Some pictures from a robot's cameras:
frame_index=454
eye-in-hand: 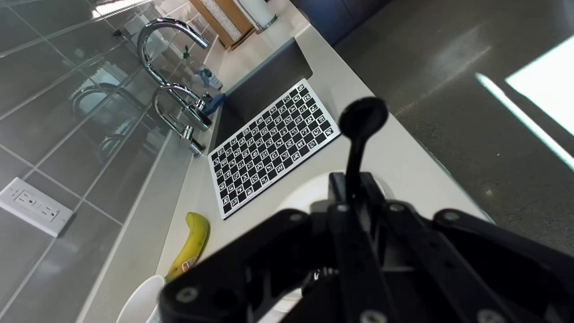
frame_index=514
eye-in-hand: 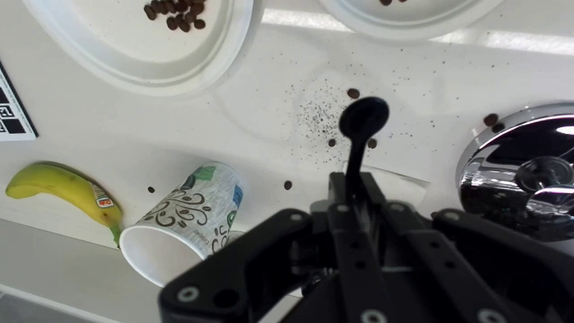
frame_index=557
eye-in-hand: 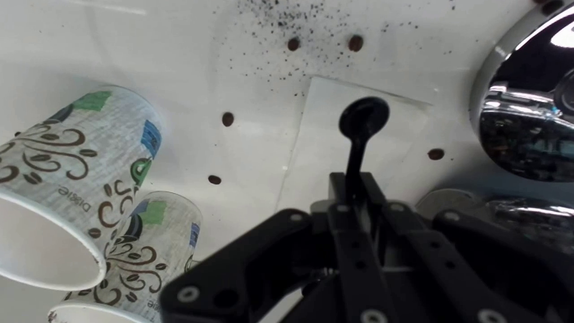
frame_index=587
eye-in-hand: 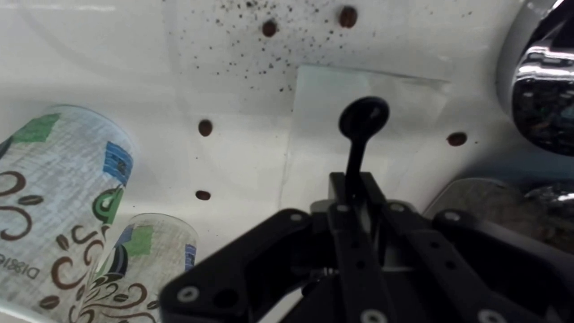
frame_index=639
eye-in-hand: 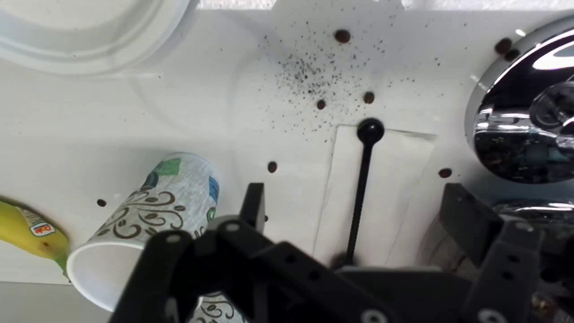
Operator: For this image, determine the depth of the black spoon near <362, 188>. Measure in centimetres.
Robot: Around 29 centimetres
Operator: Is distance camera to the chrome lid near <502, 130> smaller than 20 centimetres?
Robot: No
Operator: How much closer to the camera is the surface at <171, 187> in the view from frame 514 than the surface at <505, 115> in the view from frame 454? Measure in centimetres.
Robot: 122 centimetres
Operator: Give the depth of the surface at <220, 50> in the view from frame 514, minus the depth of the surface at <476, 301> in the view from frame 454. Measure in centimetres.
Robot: 19 centimetres
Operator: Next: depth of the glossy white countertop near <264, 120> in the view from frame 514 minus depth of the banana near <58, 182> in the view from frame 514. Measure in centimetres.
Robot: Around -10 centimetres
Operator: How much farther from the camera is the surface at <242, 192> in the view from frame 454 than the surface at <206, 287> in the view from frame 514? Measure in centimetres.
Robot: 59 centimetres
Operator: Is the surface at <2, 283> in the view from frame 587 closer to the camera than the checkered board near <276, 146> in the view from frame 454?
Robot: Yes
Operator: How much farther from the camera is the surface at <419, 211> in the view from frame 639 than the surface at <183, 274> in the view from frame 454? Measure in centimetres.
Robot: 22 centimetres
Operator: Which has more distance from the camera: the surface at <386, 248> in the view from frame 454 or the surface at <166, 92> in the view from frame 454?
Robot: The surface at <166, 92> in the view from frame 454
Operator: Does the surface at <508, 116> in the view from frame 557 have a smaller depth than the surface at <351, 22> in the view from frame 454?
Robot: Yes
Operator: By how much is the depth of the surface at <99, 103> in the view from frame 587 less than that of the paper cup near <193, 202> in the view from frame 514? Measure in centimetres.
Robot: 11 centimetres
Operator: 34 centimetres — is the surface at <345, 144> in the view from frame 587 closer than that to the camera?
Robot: Yes
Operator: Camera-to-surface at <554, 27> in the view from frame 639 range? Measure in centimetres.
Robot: Around 21 centimetres
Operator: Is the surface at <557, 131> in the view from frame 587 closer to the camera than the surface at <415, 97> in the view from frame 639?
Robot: Yes
